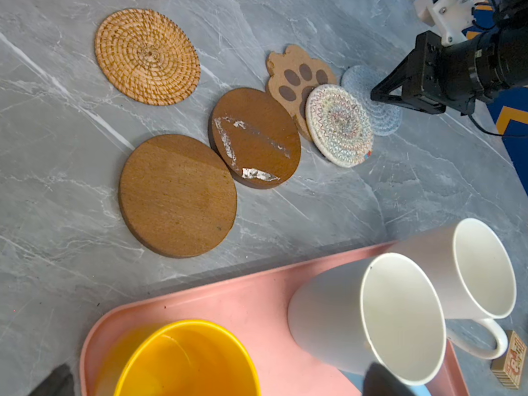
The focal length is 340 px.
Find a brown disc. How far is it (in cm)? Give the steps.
Pixel: (177, 187)
Edges: (178, 134), (178, 257)
Apparent size = 257 − 134 = 123 px
True size ≈ 10.8 cm
Depth = focal length × true size ÷ apparent size = 340 × 10.8 ÷ 123 = 29.9 cm
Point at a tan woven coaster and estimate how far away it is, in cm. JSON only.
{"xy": [147, 58], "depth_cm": 34.2}
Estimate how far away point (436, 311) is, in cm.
25.6
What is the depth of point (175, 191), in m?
0.302
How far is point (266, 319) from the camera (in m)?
0.308
